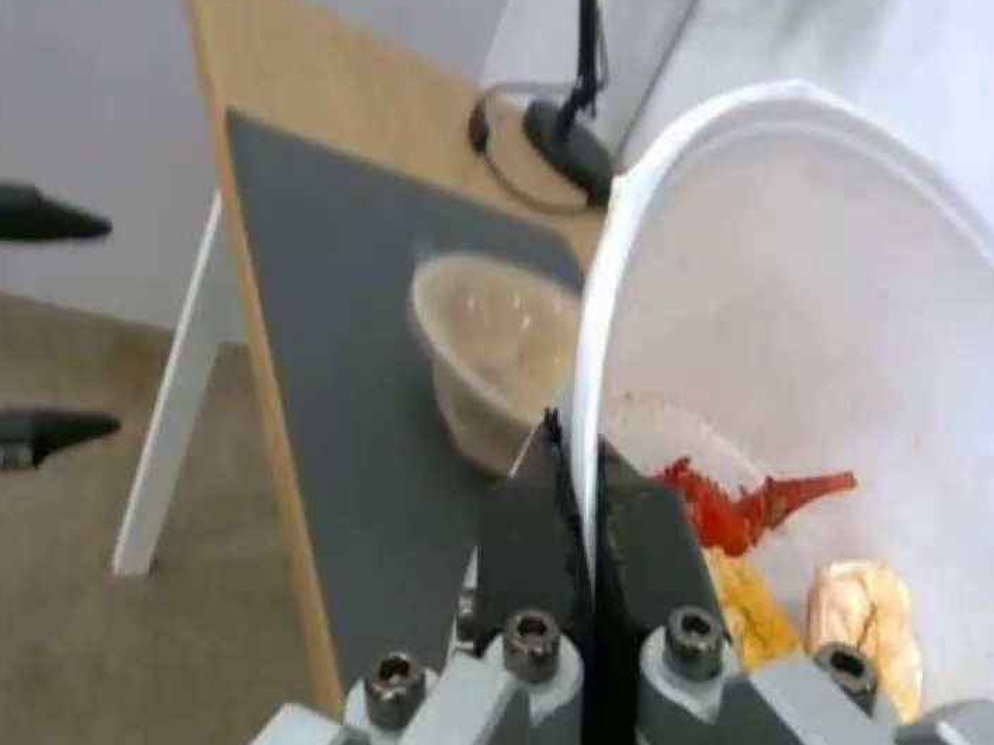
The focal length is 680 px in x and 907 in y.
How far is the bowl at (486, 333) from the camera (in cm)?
52.9
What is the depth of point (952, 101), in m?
0.740
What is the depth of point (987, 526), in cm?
22.2
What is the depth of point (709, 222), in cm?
19.8
